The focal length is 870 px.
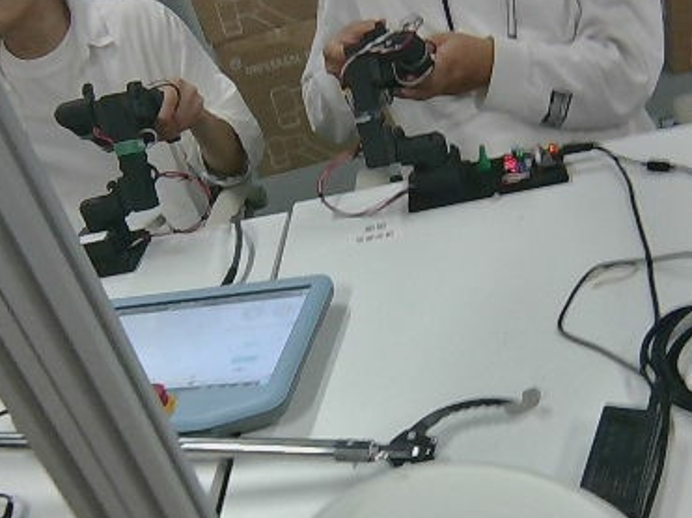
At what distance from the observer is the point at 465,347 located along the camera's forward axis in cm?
82.7

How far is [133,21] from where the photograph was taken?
4.969ft

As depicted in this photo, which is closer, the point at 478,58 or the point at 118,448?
the point at 118,448

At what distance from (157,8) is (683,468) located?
1.217m

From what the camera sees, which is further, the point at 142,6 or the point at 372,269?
the point at 142,6

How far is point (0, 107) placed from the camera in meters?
0.356

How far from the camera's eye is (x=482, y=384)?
0.777 metres

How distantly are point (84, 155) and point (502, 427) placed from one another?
104.4 cm

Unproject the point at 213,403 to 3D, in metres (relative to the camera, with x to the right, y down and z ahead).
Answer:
(-0.121, 0.133, 0.798)

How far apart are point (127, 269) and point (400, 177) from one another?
1.258ft

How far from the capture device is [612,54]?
4.226 feet

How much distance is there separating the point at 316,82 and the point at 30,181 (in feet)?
3.763

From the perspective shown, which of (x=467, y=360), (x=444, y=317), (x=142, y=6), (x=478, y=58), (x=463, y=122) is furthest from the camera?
(x=142, y=6)

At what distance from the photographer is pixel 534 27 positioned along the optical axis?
131.2 centimetres

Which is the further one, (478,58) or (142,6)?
(142,6)

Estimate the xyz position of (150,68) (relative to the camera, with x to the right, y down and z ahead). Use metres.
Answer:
(-0.329, -0.321, 1.509)

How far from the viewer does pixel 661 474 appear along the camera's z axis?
2.090ft

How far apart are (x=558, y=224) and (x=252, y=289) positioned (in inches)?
13.66

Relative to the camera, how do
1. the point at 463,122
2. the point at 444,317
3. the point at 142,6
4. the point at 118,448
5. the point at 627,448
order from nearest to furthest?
1. the point at 118,448
2. the point at 627,448
3. the point at 444,317
4. the point at 463,122
5. the point at 142,6

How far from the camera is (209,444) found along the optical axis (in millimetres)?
748

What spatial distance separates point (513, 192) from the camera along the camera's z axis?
3.442 ft

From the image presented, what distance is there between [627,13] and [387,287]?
26.22 inches

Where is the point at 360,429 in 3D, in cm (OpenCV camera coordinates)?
(1.3, 15.3, 76.9)
